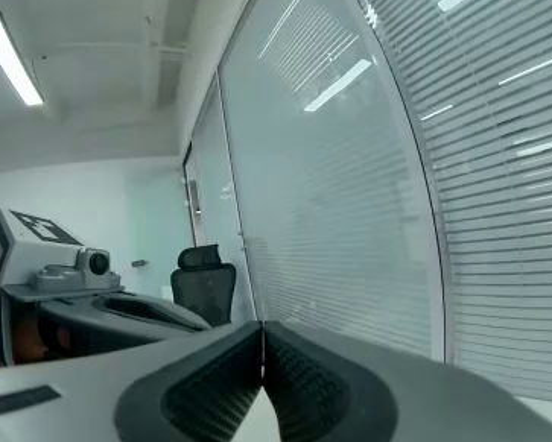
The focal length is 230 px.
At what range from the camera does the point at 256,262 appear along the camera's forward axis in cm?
125.8

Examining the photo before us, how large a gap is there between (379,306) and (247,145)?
3.139 feet

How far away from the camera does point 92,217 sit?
2.546m

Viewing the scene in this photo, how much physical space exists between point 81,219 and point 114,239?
21.33 inches

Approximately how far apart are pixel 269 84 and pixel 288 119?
0.224 m

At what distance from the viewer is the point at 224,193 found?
5.103 feet

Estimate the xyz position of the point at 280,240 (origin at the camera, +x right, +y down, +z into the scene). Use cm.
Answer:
(2.0, 8.7, 100.4)

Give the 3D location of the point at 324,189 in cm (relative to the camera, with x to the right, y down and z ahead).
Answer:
(15.5, -10.1, 71.9)

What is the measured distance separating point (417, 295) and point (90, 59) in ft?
11.814

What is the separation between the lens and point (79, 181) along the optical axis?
252.5 cm

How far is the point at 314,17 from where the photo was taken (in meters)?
0.599

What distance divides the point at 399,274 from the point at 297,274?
459 mm

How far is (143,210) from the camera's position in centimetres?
285.5

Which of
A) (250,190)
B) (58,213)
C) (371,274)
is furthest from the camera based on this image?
(58,213)

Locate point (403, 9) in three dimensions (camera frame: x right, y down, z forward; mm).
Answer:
(303, -484, 372)

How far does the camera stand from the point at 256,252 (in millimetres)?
1243

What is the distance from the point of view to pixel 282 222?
3.178 ft

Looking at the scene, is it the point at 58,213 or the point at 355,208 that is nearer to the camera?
the point at 355,208

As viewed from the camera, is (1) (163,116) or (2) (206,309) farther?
(1) (163,116)

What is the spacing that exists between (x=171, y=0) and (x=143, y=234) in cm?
277.9

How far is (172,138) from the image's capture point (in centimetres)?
318.5

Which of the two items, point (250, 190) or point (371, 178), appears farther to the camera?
point (250, 190)

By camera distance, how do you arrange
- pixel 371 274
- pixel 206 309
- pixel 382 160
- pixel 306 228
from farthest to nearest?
pixel 206 309
pixel 306 228
pixel 371 274
pixel 382 160
